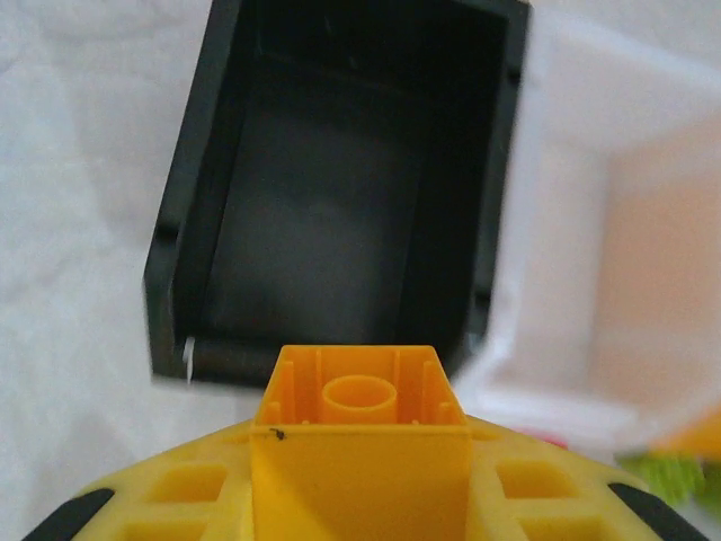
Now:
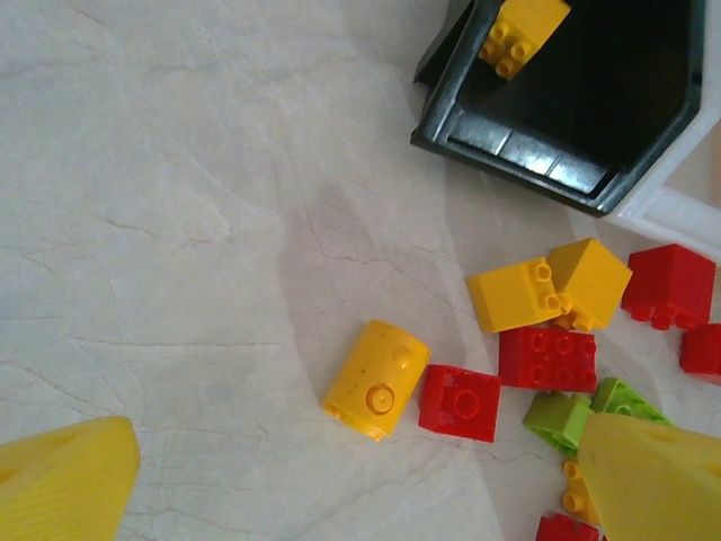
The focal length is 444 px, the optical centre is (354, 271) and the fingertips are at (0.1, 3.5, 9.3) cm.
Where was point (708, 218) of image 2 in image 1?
[542, 404]
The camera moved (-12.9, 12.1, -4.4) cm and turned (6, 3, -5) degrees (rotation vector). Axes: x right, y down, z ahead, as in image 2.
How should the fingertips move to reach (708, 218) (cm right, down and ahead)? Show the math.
Match in image 1: (542, 404)
Lens distortion: small
With the camera's turn undone = (542, 404) rotated by (-6, -3, 5) degrees = (507, 469)
Shift in y = 469 - 218 = 251 px
Pixels from centre = 469 - 271 = 198 px
Depth = (focal length * move down - pixels from centre * move ahead) / shift = (444 * 12.1 - 198 * (-4.4)) / 251 = (5372.4 - (-871.2)) / 251 = 6243.6 / 251 = 24.9 cm
Right of the camera ≈ 20.1 cm
Down from the camera ≈ -3.1 cm
Offset = (right, down, depth) - fingertips = (20.1, -3.1, 24.9) - (0.1, 3.5, 9.3) = (20.0, -6.6, 15.6) cm
Between the fingers? no
